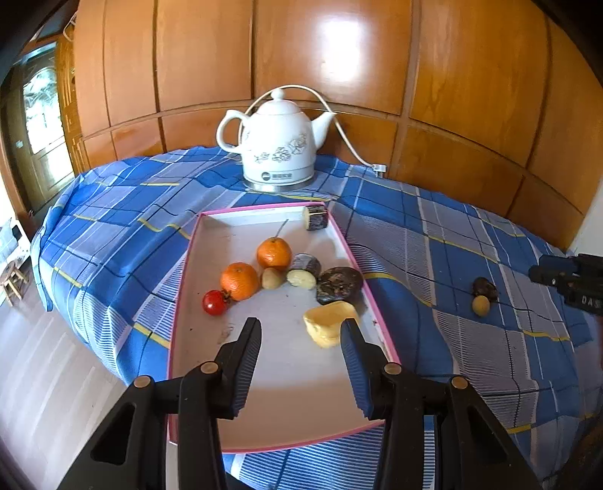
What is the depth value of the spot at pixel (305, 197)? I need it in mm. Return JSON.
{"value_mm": 395}

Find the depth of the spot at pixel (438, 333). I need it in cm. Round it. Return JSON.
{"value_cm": 19}

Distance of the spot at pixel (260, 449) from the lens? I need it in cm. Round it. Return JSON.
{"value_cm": 12}

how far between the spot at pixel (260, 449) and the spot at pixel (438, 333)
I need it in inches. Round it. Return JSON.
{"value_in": 8}

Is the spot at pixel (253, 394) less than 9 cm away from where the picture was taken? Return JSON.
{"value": false}

